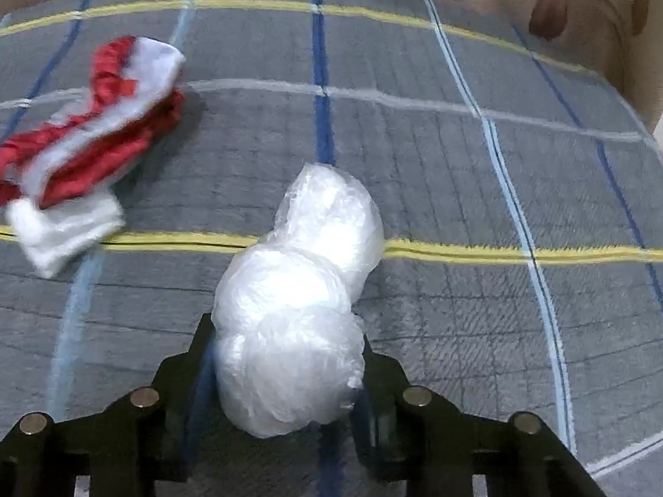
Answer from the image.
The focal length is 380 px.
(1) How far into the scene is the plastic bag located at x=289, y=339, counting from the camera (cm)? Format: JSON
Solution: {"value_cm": 8.7}
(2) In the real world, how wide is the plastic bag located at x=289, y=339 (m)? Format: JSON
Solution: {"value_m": 0.036}
